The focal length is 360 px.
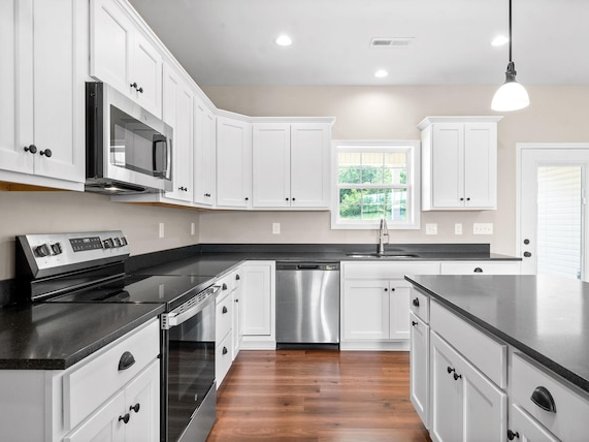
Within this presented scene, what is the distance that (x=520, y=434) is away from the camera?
1.06m

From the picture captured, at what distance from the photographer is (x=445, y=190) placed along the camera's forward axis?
3.63 metres

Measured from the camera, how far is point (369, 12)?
2.59 meters

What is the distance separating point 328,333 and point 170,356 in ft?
6.93

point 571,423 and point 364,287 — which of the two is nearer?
point 571,423

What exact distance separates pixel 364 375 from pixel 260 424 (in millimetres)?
1033

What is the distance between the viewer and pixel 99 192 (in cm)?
211

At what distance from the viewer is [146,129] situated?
6.40 ft

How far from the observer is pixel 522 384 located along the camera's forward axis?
105 cm

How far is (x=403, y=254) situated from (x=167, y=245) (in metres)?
2.40

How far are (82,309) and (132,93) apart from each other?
3.69 feet

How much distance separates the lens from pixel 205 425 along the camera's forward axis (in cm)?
200

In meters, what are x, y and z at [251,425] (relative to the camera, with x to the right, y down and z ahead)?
(-0.26, 1.25, 2.18)

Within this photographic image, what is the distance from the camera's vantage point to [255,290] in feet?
11.2

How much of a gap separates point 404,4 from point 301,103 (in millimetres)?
1670

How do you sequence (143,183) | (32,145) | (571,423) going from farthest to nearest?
(143,183) > (32,145) > (571,423)

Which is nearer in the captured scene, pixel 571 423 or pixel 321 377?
pixel 571 423

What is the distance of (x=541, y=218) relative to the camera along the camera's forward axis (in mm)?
3918

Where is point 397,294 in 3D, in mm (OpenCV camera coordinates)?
(987, 705, 3382)

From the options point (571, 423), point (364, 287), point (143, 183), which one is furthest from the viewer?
point (364, 287)

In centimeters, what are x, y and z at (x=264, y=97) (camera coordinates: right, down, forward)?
(-33, -139, 401)

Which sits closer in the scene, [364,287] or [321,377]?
[321,377]

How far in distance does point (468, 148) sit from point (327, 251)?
5.96ft
